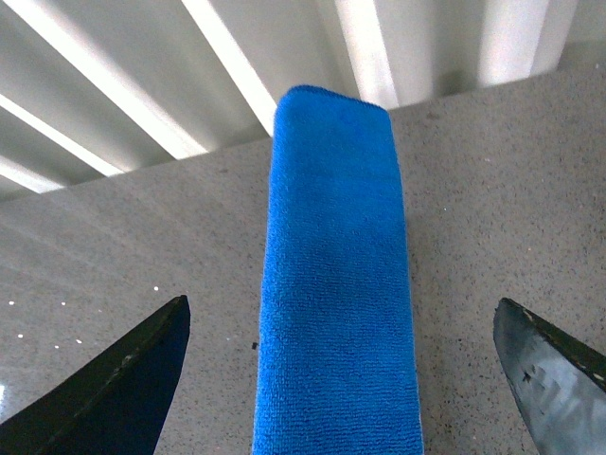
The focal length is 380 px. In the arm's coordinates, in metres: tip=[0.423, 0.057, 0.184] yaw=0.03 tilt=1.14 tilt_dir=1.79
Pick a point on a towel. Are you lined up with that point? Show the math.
Towel: pixel (337, 391)
Where the gripper would land if lowered straight down: (411, 406)
Offset right in the image ≈ -0.037 m
Offset up in the image ≈ 0.006 m
Image right, in the arm's axes = (cos(yaw), sin(yaw)) = (cos(0.03), sin(0.03)) = (1.000, 0.030)
Image up, in the arm's axes = (-sin(yaw), cos(yaw)) = (-0.030, 1.000)
Move = offset right · image right + offset up · image up = -0.037 · (1.000, 0.030) + 0.006 · (-0.030, 1.000) = (-0.037, 0.005) m
Goal = tip + move = (0.423, 0.057) + (-0.037, 0.005) = (0.386, 0.062) m
Length of the move = √((-0.037)² + 0.005²) = 0.037 m
Lined up (within 0.02 m)? 0.037 ≥ 0.02, so no
